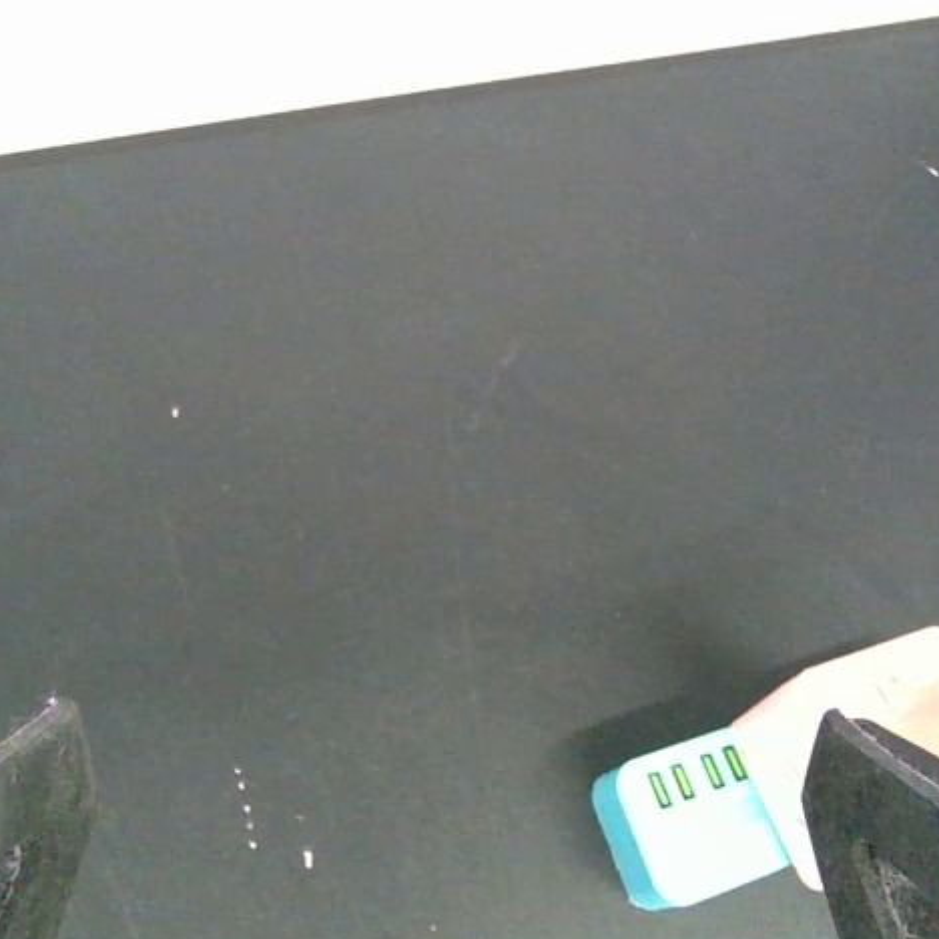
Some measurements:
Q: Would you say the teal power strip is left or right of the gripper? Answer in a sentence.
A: I'm going with right.
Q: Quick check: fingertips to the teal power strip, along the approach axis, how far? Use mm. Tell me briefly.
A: 125 mm in the pointing direction.
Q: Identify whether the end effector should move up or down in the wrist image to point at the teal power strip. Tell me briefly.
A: Down, in its own frame.
